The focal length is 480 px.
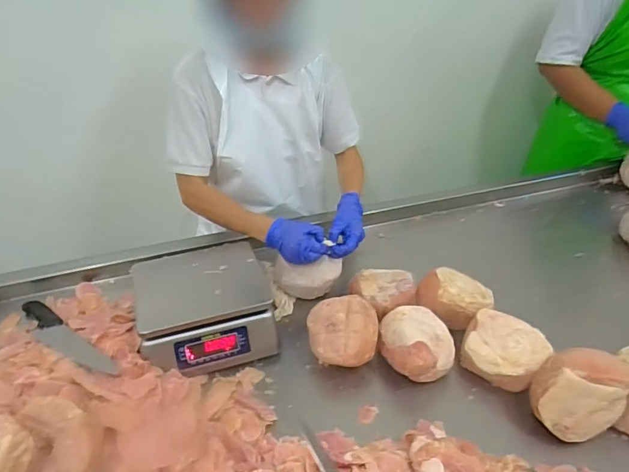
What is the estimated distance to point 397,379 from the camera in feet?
2.724

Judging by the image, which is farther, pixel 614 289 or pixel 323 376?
pixel 614 289

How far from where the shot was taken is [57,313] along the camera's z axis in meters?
0.916

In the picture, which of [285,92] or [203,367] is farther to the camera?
[285,92]

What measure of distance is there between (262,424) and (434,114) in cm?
146.6

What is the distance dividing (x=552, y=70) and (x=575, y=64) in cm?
7.9

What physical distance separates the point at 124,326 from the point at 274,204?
41.7cm

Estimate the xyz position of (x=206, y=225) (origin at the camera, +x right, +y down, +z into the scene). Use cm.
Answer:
(-25.9, -2.5, 114.4)

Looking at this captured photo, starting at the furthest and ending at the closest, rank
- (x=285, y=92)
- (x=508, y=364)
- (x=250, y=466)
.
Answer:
(x=285, y=92)
(x=508, y=364)
(x=250, y=466)

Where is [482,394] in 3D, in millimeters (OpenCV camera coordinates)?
(280, 264, 800)

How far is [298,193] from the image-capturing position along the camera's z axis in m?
1.111

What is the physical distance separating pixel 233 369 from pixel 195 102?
52.0 centimetres

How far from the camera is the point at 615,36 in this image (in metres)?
1.369

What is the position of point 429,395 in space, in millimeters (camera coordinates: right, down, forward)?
(195, 270, 813)

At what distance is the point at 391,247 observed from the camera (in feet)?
3.758

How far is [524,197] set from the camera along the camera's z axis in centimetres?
130.3

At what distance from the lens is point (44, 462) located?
0.570 meters

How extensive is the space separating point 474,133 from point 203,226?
114.1 cm

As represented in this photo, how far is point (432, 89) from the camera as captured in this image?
1.822 m

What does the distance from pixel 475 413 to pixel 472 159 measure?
1252mm

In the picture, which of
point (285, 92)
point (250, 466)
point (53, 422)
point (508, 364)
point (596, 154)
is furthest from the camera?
point (596, 154)

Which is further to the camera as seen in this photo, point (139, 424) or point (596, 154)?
point (596, 154)

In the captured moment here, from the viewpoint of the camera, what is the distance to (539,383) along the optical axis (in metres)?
0.722
